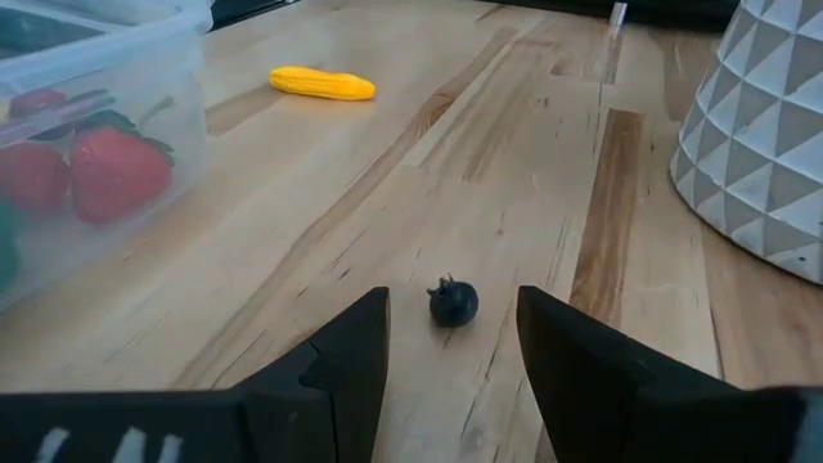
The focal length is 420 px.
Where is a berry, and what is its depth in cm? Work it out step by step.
Location: (453, 304)
Opposite edges: (448, 275), (458, 327)
Span in the image = √((458 − 448)² + (327 − 275)²) = 53 px
Real span ≈ 1.6 cm
Depth = focal length × real span ÷ span in the image = 420 × 1.6 ÷ 53 = 12.7 cm
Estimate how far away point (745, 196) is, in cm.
15.0
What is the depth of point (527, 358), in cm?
9.7
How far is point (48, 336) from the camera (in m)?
0.122
